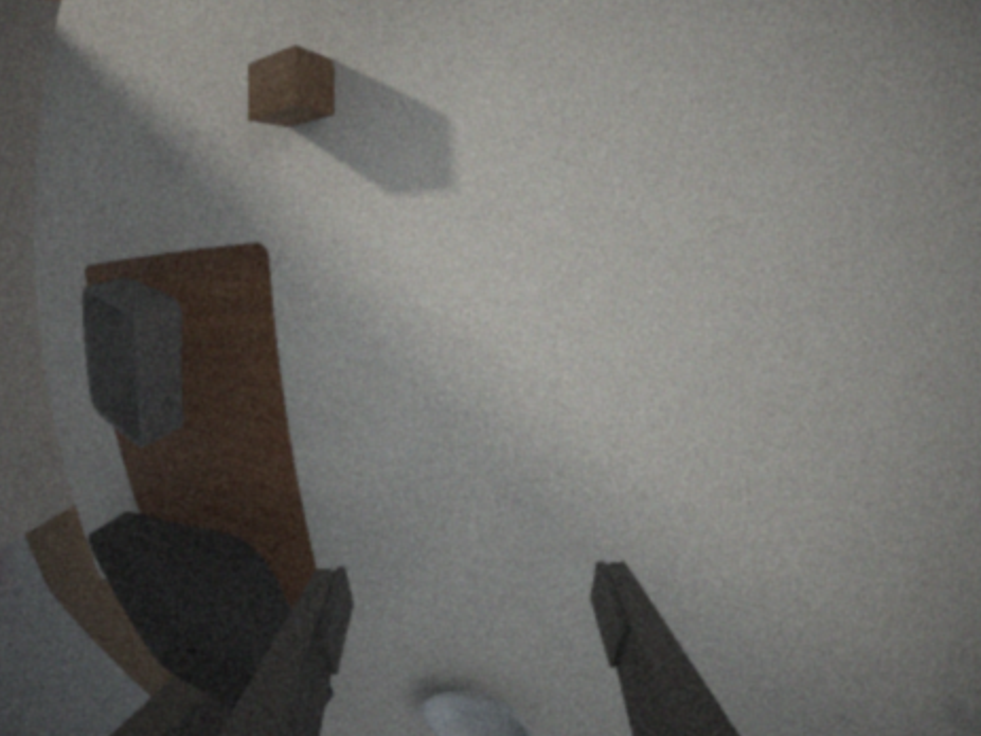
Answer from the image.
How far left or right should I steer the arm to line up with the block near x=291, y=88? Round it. Left by 9 cm.
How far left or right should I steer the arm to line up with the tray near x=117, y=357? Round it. Left by 32 cm.
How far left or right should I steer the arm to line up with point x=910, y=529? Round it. Right by 26 cm.
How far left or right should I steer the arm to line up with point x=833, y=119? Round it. Right by 17 cm.
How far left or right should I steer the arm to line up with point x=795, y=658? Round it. Right by 22 cm.
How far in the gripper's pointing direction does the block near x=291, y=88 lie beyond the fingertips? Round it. Approximately 15 cm.
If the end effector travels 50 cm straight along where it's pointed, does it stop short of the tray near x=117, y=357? Nope.
